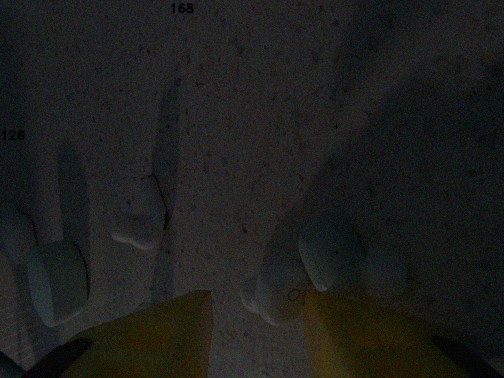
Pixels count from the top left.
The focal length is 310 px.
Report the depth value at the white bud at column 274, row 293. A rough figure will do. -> 0.09 m
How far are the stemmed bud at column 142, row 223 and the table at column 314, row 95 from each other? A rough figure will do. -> 0.09 m
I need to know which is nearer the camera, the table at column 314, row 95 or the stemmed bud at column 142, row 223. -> The table
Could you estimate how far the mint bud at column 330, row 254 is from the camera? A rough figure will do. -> 0.08 m
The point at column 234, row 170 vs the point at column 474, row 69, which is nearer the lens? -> The point at column 474, row 69
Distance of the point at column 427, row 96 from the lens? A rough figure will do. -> 0.07 m
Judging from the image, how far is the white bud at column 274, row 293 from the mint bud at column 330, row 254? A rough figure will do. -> 0.02 m
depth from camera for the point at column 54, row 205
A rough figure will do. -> 0.22 m
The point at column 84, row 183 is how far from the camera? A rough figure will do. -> 0.18 m
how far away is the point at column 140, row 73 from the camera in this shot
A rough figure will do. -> 0.13 m
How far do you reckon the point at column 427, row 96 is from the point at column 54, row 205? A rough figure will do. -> 0.24 m
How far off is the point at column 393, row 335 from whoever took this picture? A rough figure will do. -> 0.07 m
